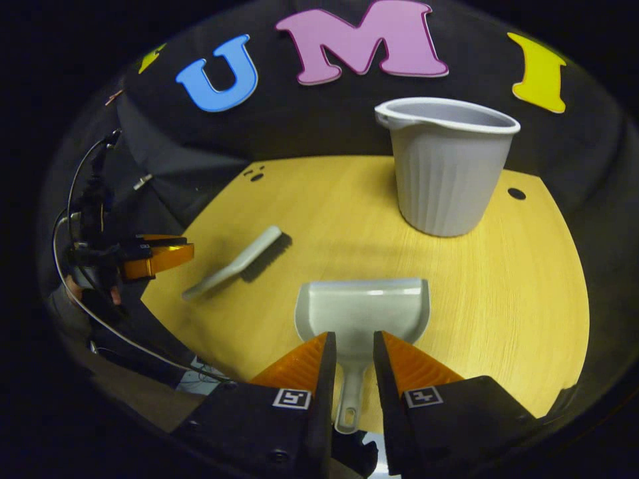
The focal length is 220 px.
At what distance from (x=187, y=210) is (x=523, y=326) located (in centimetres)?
117.3

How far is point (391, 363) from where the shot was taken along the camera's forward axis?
9.5 centimetres

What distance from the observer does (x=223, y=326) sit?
0.349 metres

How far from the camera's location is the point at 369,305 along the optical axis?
0.957 ft

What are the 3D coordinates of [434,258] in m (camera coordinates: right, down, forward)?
(0.199, 0.037, 0.330)

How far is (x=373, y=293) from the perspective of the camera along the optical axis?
30.1cm

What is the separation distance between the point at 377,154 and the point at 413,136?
41.0cm

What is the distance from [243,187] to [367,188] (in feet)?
1.494

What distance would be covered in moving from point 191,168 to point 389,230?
2.770 ft

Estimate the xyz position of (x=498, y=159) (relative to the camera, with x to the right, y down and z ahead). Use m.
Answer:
(0.235, -0.129, 0.192)

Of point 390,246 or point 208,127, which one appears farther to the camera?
point 208,127

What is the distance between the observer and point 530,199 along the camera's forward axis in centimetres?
33.3

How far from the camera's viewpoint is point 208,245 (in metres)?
0.537

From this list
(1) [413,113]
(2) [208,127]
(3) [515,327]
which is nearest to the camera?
(3) [515,327]

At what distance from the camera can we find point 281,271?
1.333ft

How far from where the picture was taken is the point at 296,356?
0.111 meters

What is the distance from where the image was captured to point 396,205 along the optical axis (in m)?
0.448

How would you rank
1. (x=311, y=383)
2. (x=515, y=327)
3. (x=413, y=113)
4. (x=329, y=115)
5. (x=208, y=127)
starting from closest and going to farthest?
(x=311, y=383) → (x=515, y=327) → (x=413, y=113) → (x=329, y=115) → (x=208, y=127)

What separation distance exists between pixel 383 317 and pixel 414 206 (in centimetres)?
22.0

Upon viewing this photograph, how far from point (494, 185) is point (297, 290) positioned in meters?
0.389

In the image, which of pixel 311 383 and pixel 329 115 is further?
pixel 329 115

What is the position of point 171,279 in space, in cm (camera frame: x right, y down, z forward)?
(-43.2, 12.1, 49.4)
